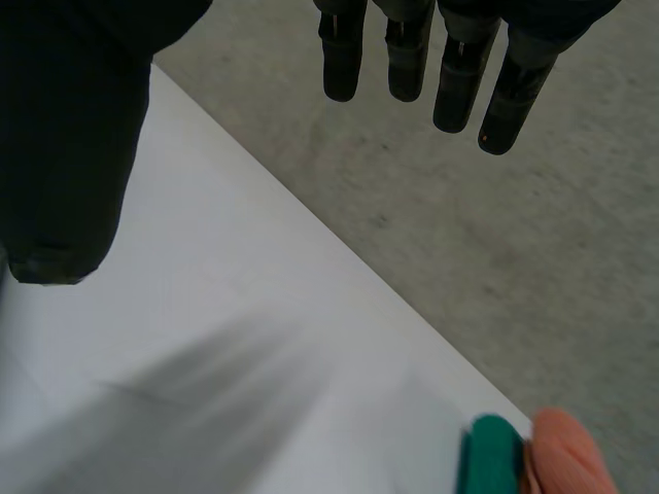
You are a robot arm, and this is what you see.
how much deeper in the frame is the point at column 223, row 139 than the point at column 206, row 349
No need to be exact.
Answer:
42 cm
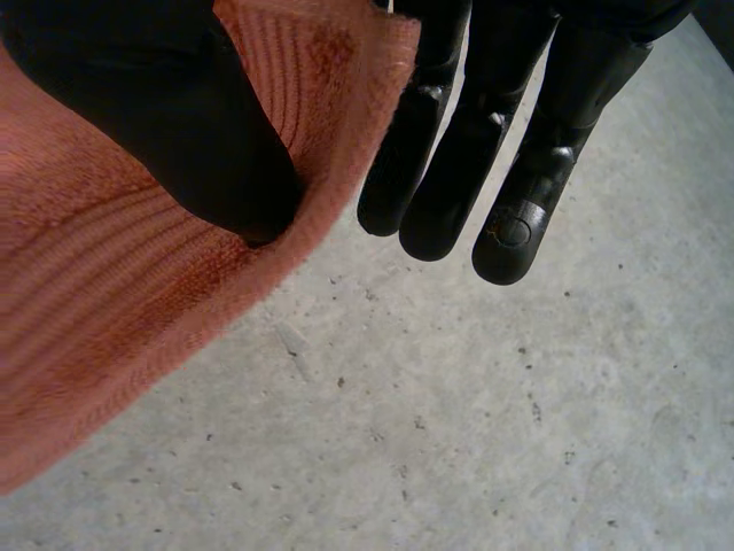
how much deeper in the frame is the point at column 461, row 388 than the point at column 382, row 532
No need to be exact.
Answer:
8 cm
